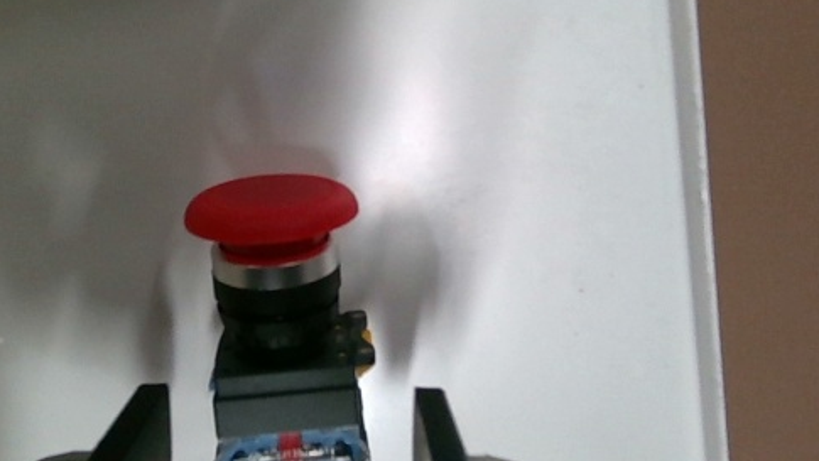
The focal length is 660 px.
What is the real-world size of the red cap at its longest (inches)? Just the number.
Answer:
1.5
